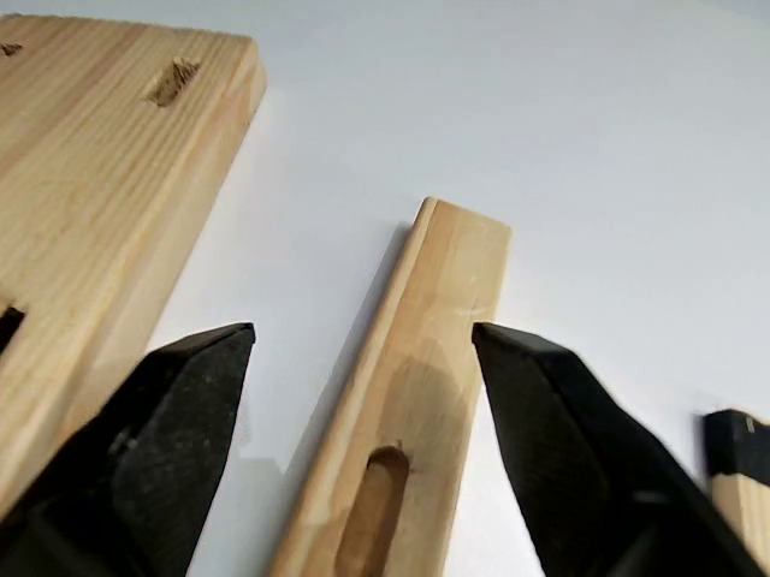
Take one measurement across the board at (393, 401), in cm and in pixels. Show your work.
Physical size ≈ 3.7 cm
Edges: (348, 383), (468, 433)
Size in the image = √((468 - 348)² + (433 - 383)²) = 130 px
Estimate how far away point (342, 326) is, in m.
0.132
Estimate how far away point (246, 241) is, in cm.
14.9
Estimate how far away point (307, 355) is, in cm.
12.5
